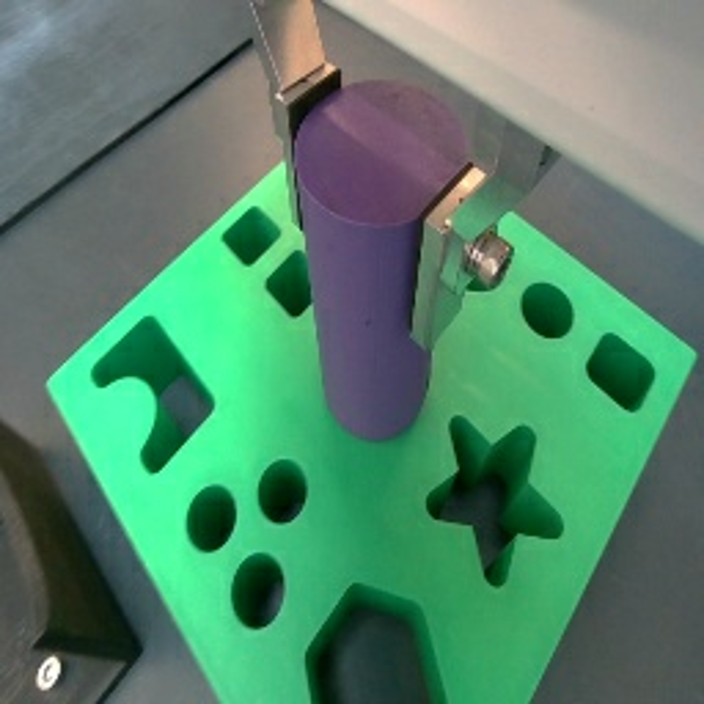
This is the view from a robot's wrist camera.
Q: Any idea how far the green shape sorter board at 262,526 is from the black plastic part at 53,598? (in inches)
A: 3.2
